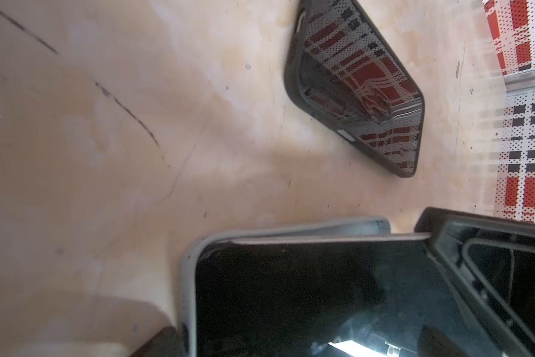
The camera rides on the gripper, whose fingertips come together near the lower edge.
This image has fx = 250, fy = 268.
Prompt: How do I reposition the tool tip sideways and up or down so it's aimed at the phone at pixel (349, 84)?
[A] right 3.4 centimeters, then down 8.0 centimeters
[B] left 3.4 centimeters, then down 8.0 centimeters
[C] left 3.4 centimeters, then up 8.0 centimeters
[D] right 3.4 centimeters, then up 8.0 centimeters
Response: D

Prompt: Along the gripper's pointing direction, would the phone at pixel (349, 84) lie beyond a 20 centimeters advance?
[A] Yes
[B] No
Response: B

